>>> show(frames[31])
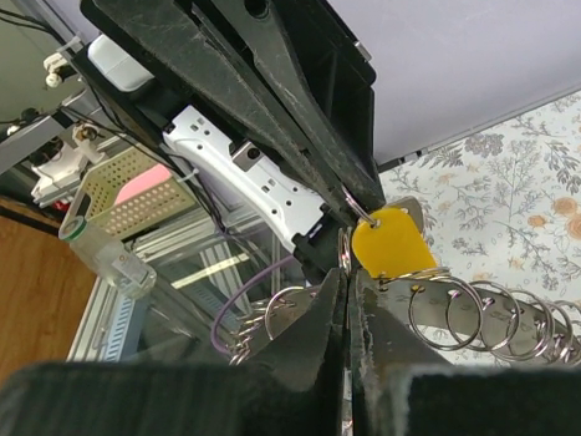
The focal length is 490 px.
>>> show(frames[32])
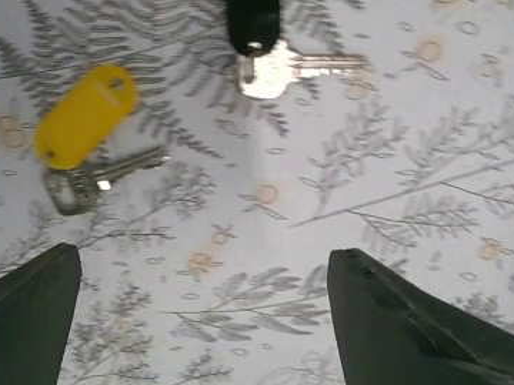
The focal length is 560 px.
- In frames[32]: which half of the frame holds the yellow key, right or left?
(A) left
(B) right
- (A)
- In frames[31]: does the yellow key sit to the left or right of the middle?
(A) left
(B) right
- (B)
